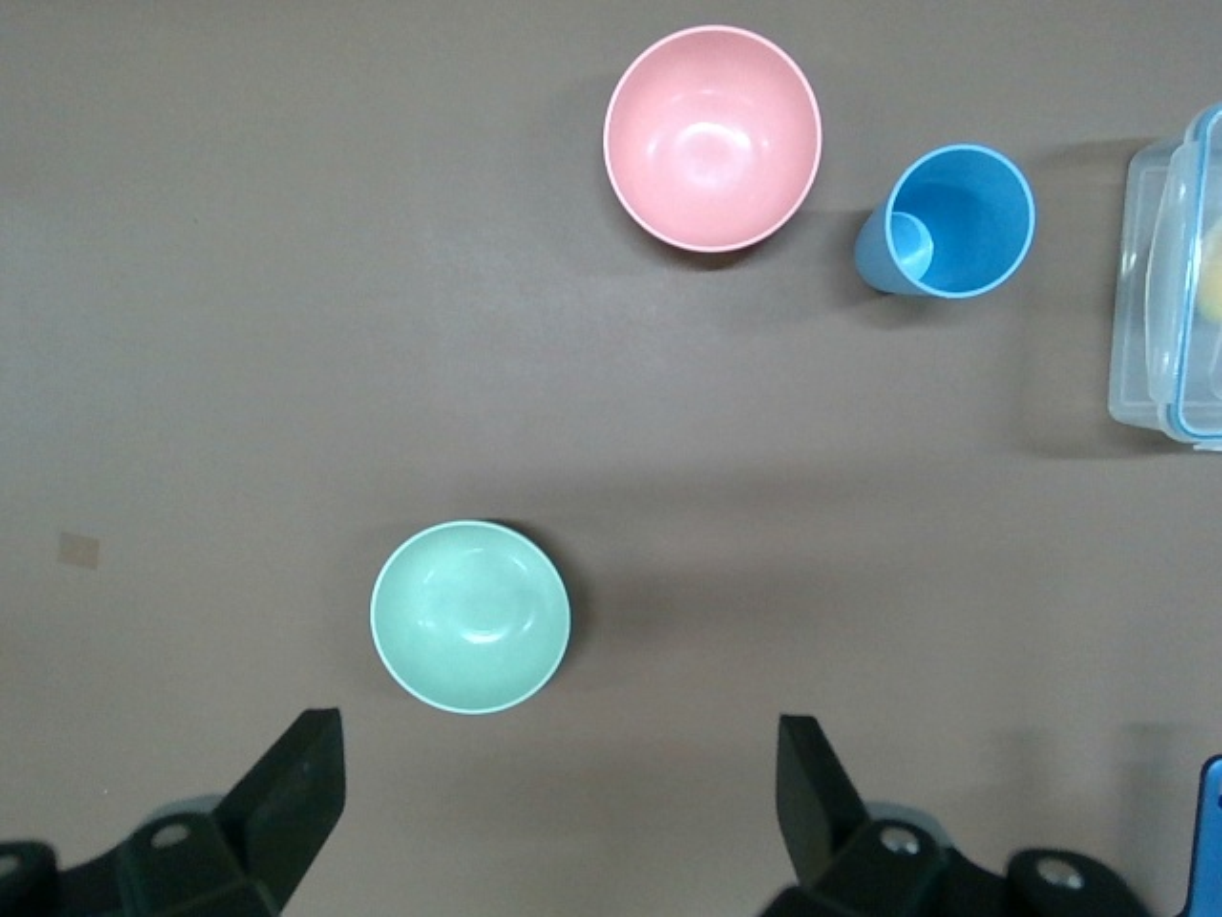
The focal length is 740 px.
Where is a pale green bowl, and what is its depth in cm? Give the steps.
Pixel: (468, 606)
Opposite edges: (371, 617), (569, 617)
Size in the image = 569 - 371 = 198 px
Actual size: about 13.7 cm
Distance = focal length * actual size / size in the image = 740 * 13.7 / 198 = 51.2 cm
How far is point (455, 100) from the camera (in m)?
0.508
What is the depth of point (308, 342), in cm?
53.0
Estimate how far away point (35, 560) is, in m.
0.554
